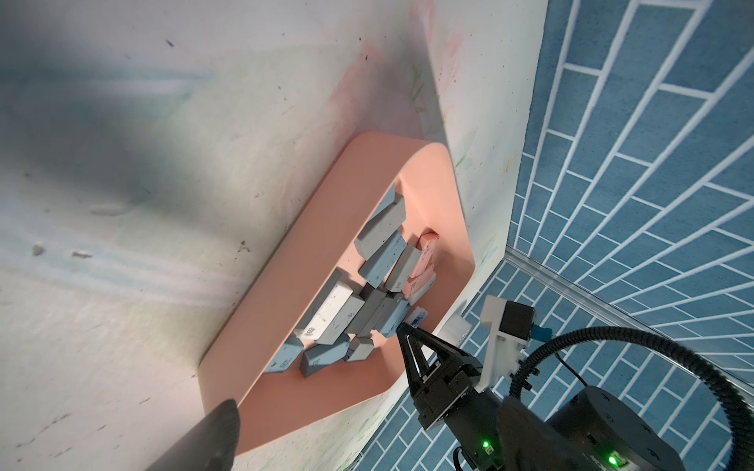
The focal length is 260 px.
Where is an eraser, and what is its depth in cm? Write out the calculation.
Pixel: (375, 269)
Opposite edges: (366, 280), (402, 236)
Span in the image = √((402 - 366)² + (280 - 236)²) = 57 px
Physical span ≈ 4.4 cm
Depth = focal length × physical span / span in the image = 260 × 4.4 / 57 = 20.1 cm
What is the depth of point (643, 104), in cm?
25.9
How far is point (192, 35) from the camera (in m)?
0.08
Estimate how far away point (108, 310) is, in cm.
10.0
